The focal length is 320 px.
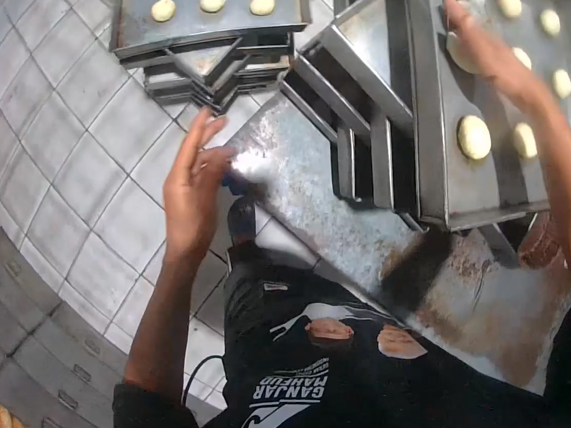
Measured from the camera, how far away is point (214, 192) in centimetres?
33.7

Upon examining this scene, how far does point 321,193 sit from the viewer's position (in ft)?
2.121

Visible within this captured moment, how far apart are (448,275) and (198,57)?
84.7cm

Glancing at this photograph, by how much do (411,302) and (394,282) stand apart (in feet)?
0.276

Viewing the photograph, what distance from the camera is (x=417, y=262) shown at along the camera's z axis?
716 mm

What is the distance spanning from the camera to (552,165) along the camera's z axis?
0.253 metres

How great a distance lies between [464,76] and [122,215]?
131.2 centimetres

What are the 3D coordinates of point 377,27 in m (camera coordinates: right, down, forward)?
(0.115, -0.263, 0.373)

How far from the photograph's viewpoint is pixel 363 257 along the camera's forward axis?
684mm

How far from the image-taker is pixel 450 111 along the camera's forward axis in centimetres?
34.6

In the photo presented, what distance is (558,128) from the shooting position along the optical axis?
0.237 metres

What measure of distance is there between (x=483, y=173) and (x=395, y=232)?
34.2 centimetres

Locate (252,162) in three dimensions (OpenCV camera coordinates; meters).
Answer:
(-0.066, -0.098, 0.605)

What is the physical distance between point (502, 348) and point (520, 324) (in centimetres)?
11.3

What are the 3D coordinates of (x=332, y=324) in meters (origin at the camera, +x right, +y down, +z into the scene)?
(0.053, 0.134, 0.364)

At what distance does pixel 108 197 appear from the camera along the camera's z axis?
1.243 meters

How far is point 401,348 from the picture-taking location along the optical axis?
0.998ft
